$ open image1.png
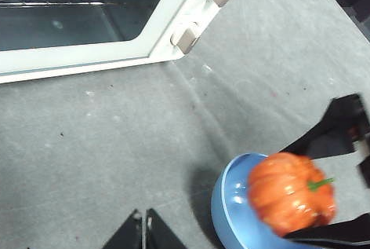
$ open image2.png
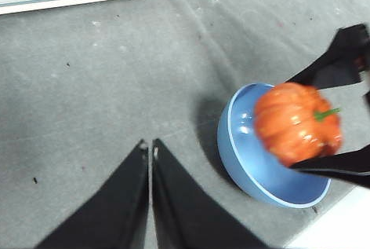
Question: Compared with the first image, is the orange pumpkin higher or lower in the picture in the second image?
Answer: higher

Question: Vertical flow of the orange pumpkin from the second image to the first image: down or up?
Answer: down

